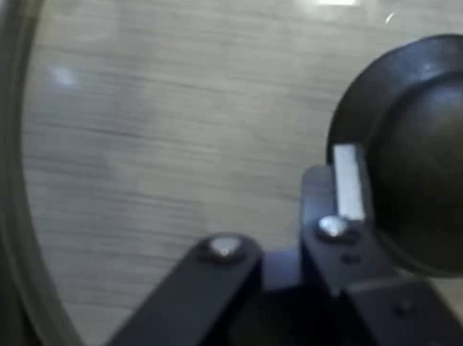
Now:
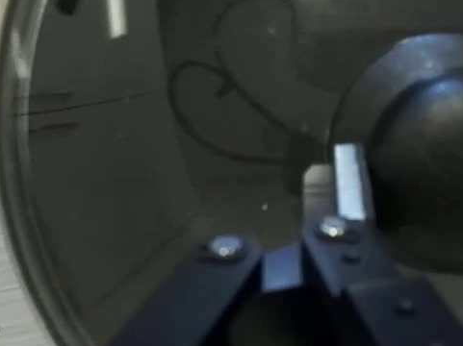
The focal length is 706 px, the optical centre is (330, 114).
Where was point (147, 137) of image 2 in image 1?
out of view
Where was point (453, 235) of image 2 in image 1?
moved
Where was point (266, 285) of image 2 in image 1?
on the gripper
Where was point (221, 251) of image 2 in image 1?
on the gripper
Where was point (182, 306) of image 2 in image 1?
on the gripper
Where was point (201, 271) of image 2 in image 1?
on the gripper
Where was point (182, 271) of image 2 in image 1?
on the gripper
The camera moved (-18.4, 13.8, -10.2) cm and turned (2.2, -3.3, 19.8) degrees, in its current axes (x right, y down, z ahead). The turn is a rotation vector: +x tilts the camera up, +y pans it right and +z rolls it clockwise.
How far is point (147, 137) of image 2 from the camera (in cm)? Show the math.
In image 1: out of view, so can't triangulate
Depth ≈ 21.3 cm
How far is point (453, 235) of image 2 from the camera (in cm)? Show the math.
In image 1: it moved, so can't triangulate
Depth ≈ 15.7 cm
